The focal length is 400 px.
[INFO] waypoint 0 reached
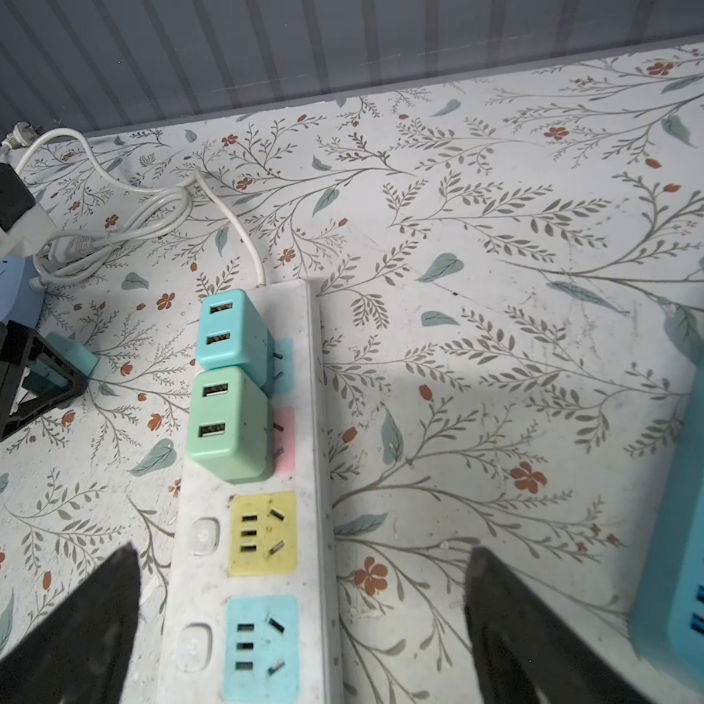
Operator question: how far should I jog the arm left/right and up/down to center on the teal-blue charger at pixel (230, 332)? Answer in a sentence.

Shift it 1.3 inches left and 0.2 inches up.

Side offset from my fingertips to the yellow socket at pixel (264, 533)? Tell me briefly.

Estimate: 0.7 inches left.

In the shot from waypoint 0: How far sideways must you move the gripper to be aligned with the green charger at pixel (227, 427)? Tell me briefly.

Best guess: 1.2 inches left.

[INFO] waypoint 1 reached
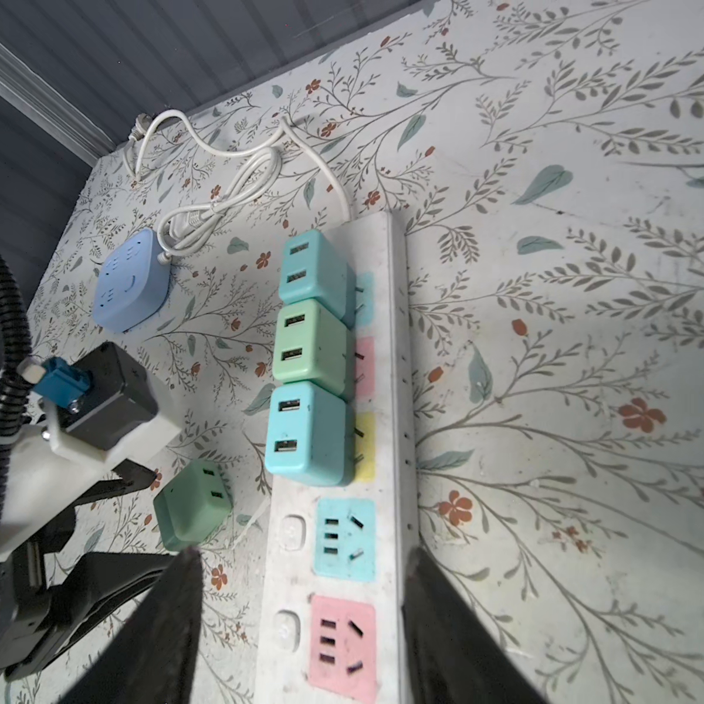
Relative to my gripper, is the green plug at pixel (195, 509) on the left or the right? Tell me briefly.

Left, I think.

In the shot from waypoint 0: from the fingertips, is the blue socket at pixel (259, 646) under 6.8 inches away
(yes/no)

Yes.

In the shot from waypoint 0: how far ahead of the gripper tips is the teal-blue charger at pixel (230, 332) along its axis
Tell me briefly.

4.4 inches.

